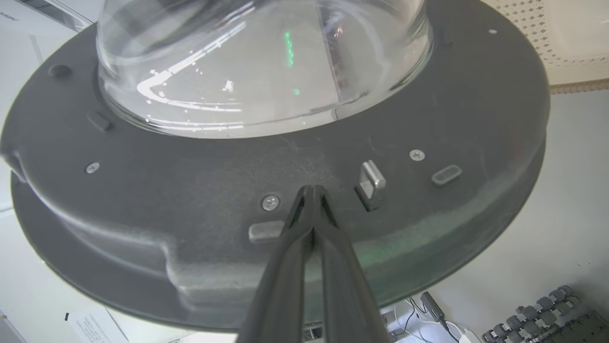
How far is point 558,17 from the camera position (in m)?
0.322

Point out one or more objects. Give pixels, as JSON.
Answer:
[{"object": "latch", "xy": [370, 183]}]

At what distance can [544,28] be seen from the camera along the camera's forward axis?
1.099 feet

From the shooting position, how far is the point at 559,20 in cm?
32.3

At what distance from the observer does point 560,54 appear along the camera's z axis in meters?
0.335

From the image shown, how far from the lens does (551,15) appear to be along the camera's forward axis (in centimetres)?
32.2
